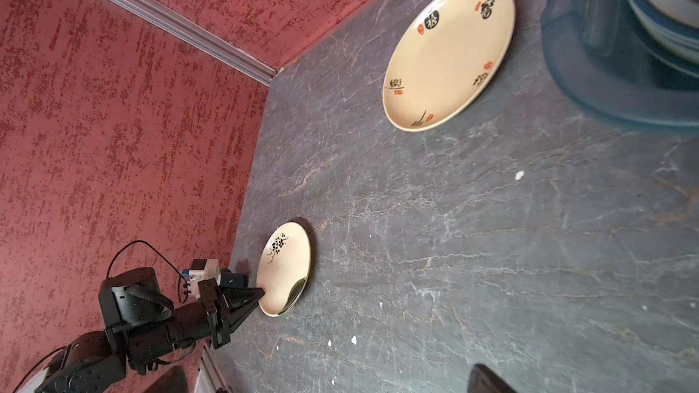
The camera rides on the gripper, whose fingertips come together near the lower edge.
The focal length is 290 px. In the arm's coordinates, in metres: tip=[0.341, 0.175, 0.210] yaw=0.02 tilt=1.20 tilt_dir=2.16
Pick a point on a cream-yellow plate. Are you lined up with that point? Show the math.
Cream-yellow plate: pixel (453, 45)
Going straight down, the gripper lands at: (542, 372)
Offset right in the image ≈ 0.006 m (measured parallel to the ground, though from here the point appears left of the landing spot)
Offset up in the image ≈ 0.305 m
Image right, in the arm's axes = (cos(yaw), sin(yaw)) = (cos(0.02), sin(0.02)) = (1.000, 0.020)
Image up, in the arm's axes = (-sin(yaw), cos(yaw)) = (-0.020, 1.000)
Move = offset right × image right + offset up × image up = 0.006 × (1.000, 0.020) + 0.305 × (-0.020, 1.000) = (0.000, 0.305) m
Target = tip + move = (0.341, 0.175) + (0.000, 0.305) = (0.341, 0.480) m
Distance to move = √(0.000² + 0.305²) = 0.305 m
Lined up (within 0.02 m)? 0.305 ≥ 0.02, so no
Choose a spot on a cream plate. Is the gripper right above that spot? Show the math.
Cream plate: pixel (283, 272)
Going straight down, the gripper lands at: (542, 372)
Offset right in the image ≈ -0.350 m
Offset up in the image ≈ 0.145 m
Image right, in the arm's axes = (cos(yaw), sin(yaw)) = (cos(0.02), sin(0.02)) = (1.000, 0.020)
Image up, in the arm's axes = (-sin(yaw), cos(yaw)) = (-0.020, 1.000)
Move = offset right × image right + offset up × image up = -0.350 × (1.000, 0.020) + 0.145 × (-0.020, 1.000) = (-0.353, 0.138) m
Target = tip + move = (0.341, 0.175) + (-0.353, 0.138) = (-0.012, 0.313) m
Distance to move = √((-0.353)² + 0.138²) = 0.379 m
Lined up (within 0.02 m)? 0.379 ≥ 0.02, so no
